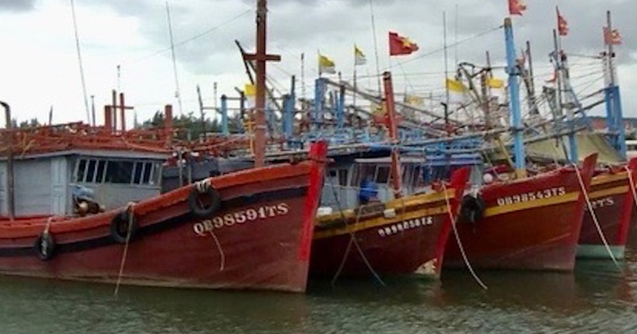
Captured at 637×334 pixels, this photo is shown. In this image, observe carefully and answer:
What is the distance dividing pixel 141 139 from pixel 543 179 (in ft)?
32.5

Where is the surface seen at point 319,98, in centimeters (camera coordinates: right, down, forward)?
(5, -240, 3445)

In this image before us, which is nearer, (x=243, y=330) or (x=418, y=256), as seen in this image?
(x=243, y=330)

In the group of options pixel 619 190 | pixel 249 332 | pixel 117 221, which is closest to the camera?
pixel 249 332

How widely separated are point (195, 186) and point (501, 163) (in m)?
14.8

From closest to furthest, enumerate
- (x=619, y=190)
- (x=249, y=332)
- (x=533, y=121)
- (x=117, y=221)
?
(x=249, y=332) → (x=117, y=221) → (x=619, y=190) → (x=533, y=121)

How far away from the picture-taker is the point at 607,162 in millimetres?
35712

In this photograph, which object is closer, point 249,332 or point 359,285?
point 249,332

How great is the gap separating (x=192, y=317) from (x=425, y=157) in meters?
11.6

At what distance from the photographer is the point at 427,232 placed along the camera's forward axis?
22819mm

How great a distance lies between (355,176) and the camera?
2668 centimetres

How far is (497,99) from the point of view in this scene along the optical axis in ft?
118

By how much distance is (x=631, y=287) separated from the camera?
23.8 meters

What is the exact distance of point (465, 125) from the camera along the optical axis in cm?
3143

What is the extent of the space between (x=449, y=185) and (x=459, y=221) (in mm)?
2613

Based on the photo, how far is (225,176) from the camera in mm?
19920

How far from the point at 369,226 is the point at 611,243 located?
8953 millimetres

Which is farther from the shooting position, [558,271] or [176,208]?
[558,271]

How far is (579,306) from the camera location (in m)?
20.9

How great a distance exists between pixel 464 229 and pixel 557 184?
2.70 m

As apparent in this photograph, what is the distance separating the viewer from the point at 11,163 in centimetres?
2492

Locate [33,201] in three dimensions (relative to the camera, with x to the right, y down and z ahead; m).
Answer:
(-6.99, 0.85, 24.82)

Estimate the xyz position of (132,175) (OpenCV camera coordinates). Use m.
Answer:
(-4.45, 0.20, 24.06)
